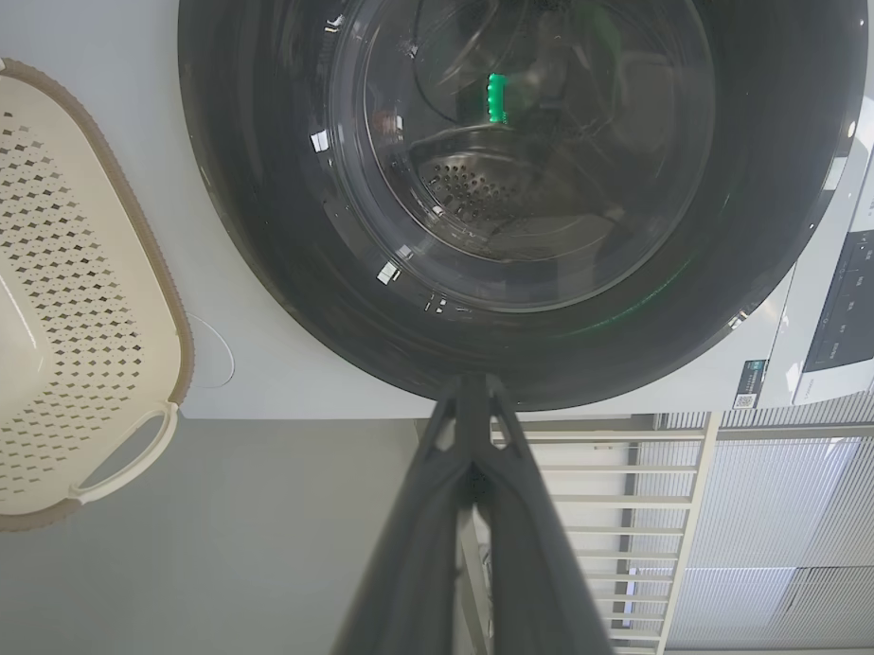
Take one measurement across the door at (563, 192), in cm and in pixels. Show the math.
Real size: about 44.0 cm
Edges: (207, 192), (826, 192)
Size in the image = 826 - 207 = 619 px
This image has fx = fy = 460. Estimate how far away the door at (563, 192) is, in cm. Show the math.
Distance from the camera = focal length * real size / size in the image = 460 * 44.0 / 619 = 32.7 cm
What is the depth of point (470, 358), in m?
0.41
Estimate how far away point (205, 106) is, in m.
0.31
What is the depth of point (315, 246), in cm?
36.3
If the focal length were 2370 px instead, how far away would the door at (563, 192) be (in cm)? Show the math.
Distance from the camera = focal length * real size / size in the image = 2370 * 44.0 / 619 = 168.5 cm
